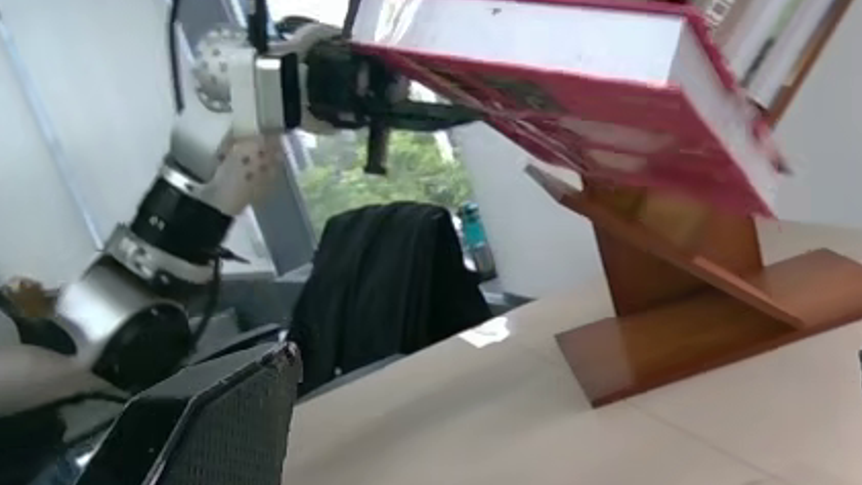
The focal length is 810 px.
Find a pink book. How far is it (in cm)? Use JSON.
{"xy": [619, 91], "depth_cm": 36.6}
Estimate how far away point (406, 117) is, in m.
0.535
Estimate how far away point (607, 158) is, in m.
0.523
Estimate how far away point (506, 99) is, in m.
0.463
